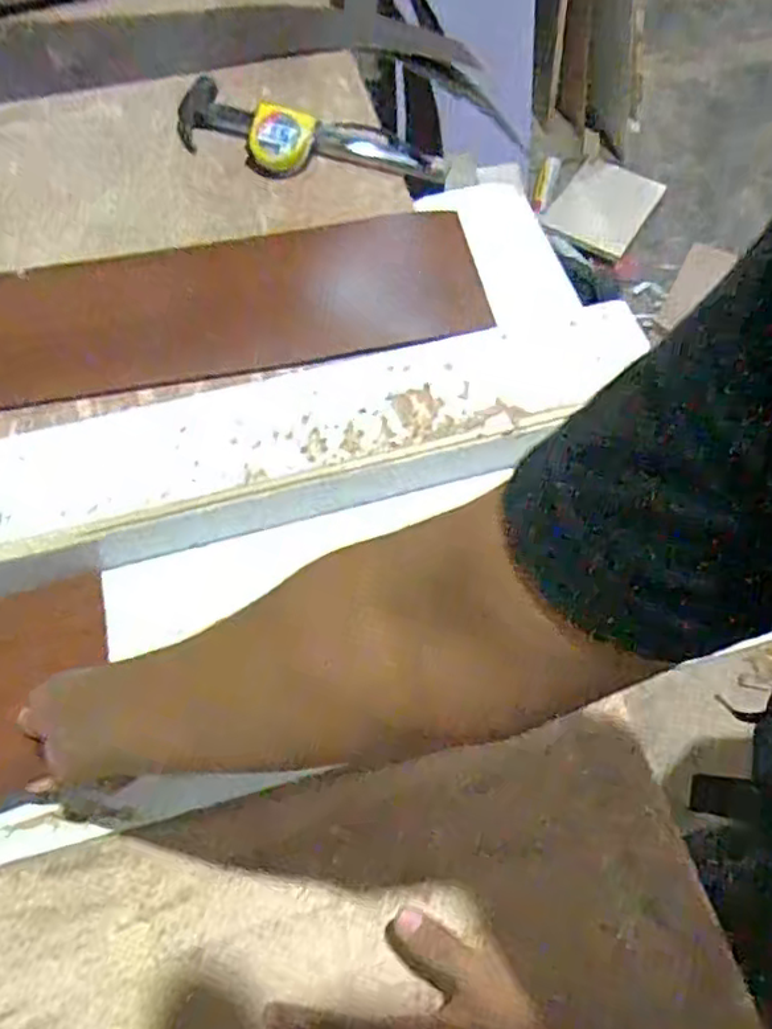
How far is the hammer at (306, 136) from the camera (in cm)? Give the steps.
Edges: (178, 106), (442, 186)
Physical size parallel to the image plane ≈ 30.9 cm
Size in the image = sqrt((442 - 178)^2 + (186 - 106)^2) = 276 px
Focal length ≈ 790 px
Depth = focal length * physical size / size in the image = 790 * 30.9 / 276 = 88.4 cm
